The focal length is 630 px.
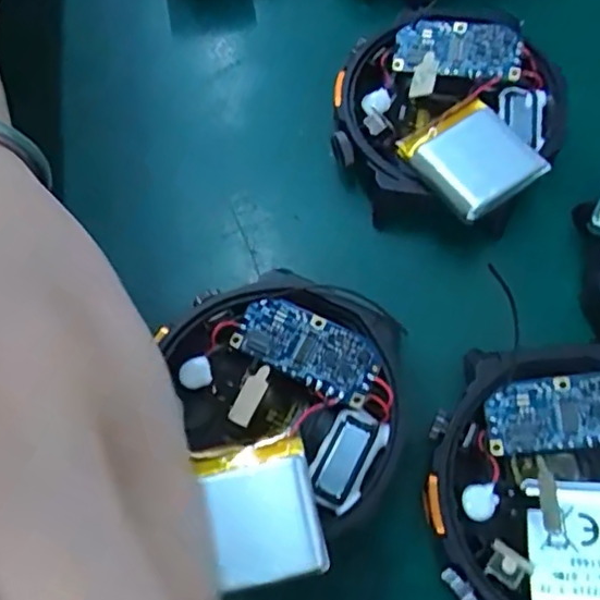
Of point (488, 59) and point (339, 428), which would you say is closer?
point (339, 428)

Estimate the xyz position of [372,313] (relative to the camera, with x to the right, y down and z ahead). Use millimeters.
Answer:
(14, 2, 117)

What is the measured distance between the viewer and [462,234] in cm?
12.8

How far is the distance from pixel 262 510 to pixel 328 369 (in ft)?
0.09

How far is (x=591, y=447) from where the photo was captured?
109 millimetres

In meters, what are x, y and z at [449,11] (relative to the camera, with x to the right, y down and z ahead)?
(0.033, -0.064, 0.139)

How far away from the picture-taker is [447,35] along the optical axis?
0.14 metres

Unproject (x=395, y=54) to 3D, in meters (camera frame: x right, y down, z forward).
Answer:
(0.021, -0.055, 0.140)

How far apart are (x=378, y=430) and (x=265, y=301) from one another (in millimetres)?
32

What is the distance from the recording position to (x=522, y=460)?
110 millimetres

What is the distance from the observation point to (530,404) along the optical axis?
4.29 inches

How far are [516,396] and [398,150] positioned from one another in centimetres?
5.4

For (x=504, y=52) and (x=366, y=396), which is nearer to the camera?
(x=366, y=396)

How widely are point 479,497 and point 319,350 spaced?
0.04 m

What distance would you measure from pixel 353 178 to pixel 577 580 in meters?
0.09

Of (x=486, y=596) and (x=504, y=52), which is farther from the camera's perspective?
(x=504, y=52)

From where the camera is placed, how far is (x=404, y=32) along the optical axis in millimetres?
140

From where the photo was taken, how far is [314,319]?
11.8 cm

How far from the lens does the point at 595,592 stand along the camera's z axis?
99mm

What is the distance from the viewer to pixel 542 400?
109mm
